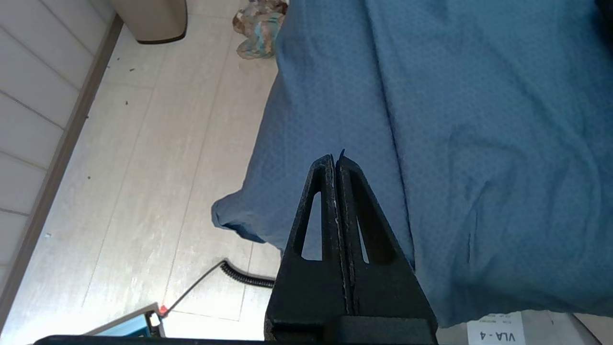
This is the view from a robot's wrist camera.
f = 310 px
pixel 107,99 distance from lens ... 37.6 inches.
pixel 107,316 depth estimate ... 31.6 inches.
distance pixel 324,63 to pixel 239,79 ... 28.4 inches.
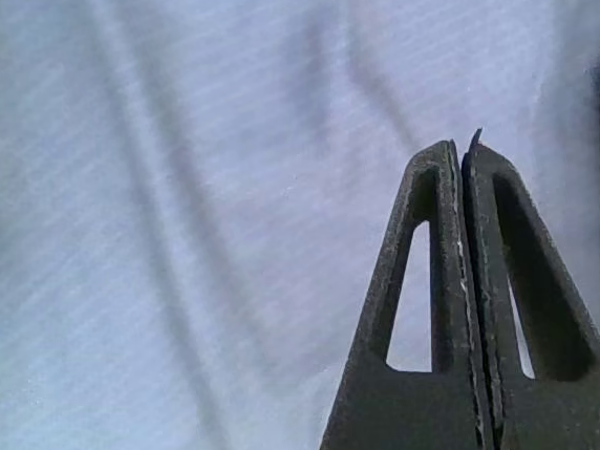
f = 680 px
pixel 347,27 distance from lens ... 10.2 inches.
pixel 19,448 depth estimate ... 10.1 inches.
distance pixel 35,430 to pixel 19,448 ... 0.3 inches.
